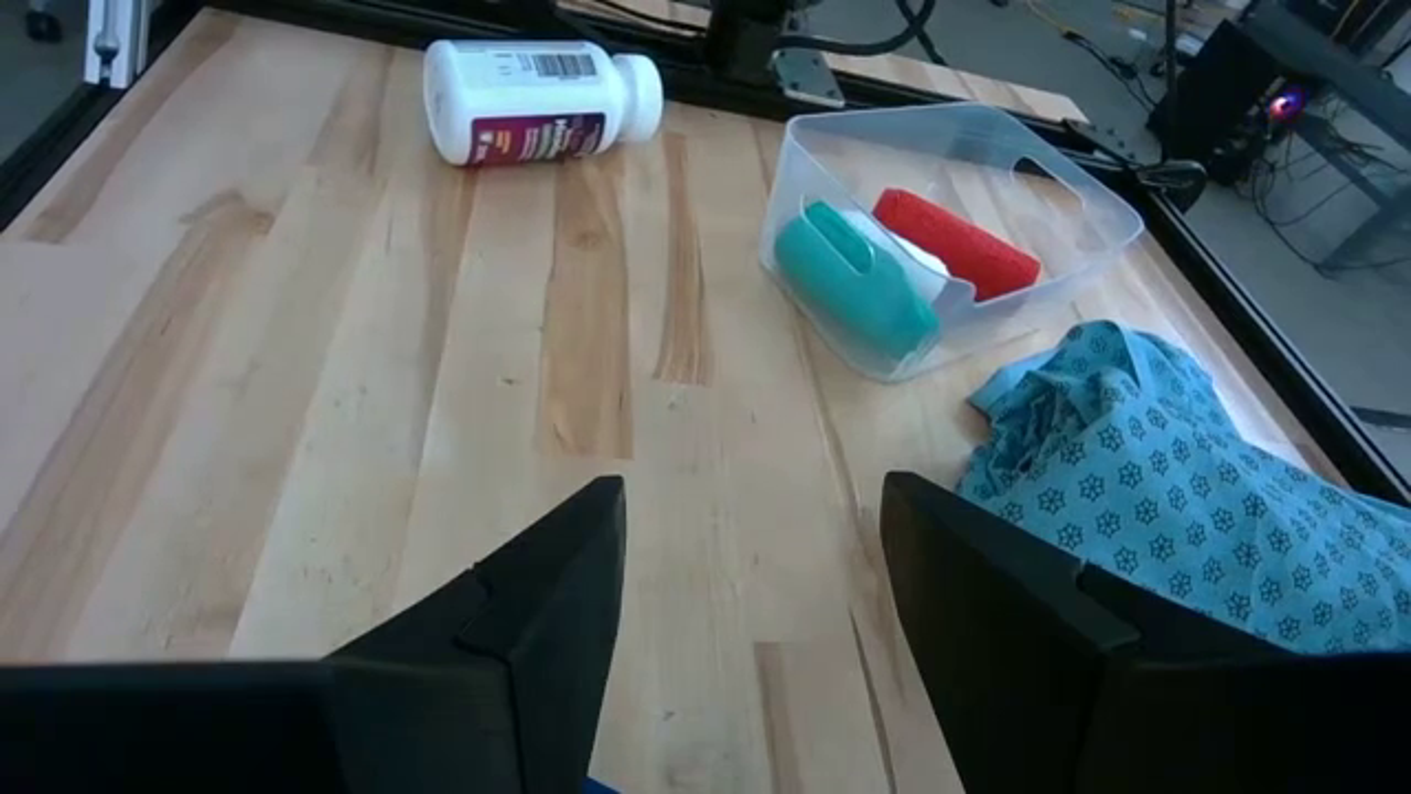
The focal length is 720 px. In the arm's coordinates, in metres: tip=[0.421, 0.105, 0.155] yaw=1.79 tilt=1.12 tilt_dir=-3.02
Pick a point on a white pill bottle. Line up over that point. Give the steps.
White pill bottle: at (532, 100)
Going straight down, the gripper lands: below the image
Offset right in the image ~ -0.087 m
Offset up in the image ~ 0.329 m
Image right, in the arm's axes = (cos(yaw), sin(yaw)) = (cos(1.79), sin(1.79)) = (-0.217, 0.976)
Image up, in the arm's axes = (-sin(yaw), cos(yaw)) = (-0.976, -0.217)
Move = offset right * image right + offset up * image up = -0.087 * (-0.217, 0.976) + 0.329 * (-0.976, -0.217) = (-0.302, -0.156) m
Goal = tip + move = (0.421, 0.105) + (-0.302, -0.156) = (0.119, -0.051) m
Distance to move = sqrt((-0.302)**2 + (-0.156)**2) = 0.340 m
Lined up before the move (within 0.02 m)? 0.340 >= 0.02, so no
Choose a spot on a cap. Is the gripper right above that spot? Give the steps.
Cap: at (633, 65)
Going straight down, the gripper lands: below the image
Offset right in the image ~ -0.035 m
Offset up in the image ~ 0.385 m
Image right, in the arm's axes = (cos(yaw), sin(yaw)) = (cos(1.79), sin(1.79)) = (-0.217, 0.976)
Image up, in the arm's axes = (-sin(yaw), cos(yaw)) = (-0.976, -0.217)
Move = offset right * image right + offset up * image up = -0.035 * (-0.217, 0.976) + 0.385 * (-0.976, -0.217) = (-0.368, -0.118) m
Goal = tip + move = (0.421, 0.105) + (-0.368, -0.118) = (0.053, -0.013) m
Distance to move = sqrt((-0.368)**2 + (-0.118)**2) = 0.386 m
Lined up (within 0.02 m)? 0.386 >= 0.02, so no
